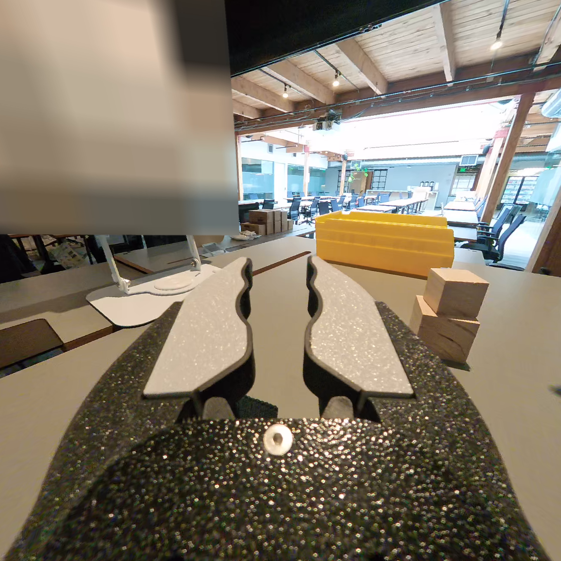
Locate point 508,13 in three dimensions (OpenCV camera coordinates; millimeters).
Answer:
(2993, -3502, 3085)

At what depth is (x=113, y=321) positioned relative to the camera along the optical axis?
310mm

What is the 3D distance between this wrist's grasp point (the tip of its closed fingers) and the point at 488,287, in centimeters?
49.0

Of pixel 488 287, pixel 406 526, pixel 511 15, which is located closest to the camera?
pixel 406 526

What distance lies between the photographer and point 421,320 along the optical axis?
0.248 metres

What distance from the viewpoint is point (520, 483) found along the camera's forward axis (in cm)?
14.9

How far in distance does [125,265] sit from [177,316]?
7.242ft

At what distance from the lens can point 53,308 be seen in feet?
1.133

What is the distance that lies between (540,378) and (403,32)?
17.083 feet

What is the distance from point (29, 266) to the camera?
2.414m

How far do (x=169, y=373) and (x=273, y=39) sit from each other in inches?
128.96

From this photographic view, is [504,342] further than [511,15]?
No

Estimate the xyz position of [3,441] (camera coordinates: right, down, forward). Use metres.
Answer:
(-0.197, 0.115, 0.168)

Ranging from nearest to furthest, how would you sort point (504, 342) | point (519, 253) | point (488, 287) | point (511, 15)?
1. point (504, 342)
2. point (488, 287)
3. point (511, 15)
4. point (519, 253)

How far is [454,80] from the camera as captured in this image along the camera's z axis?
420.0 cm

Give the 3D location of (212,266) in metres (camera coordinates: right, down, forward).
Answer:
(-0.152, -0.032, 0.526)

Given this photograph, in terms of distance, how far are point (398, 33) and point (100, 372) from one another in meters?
5.354

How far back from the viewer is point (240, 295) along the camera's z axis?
0.319 feet

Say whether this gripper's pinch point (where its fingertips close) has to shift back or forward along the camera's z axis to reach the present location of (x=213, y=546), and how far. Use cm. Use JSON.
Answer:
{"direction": "back", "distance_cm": 10.7}

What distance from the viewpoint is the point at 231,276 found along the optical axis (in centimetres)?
10.9

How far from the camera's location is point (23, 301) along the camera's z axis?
131.2 cm

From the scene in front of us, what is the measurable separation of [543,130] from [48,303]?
8.051 meters

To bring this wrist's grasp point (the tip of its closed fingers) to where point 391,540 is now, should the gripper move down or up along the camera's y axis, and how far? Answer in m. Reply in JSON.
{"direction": "down", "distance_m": 0.052}

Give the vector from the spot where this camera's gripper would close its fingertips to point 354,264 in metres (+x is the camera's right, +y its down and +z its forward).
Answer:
(0.175, -0.028, 0.414)

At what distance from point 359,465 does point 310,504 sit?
0.012m

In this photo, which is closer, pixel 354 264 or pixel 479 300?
pixel 479 300
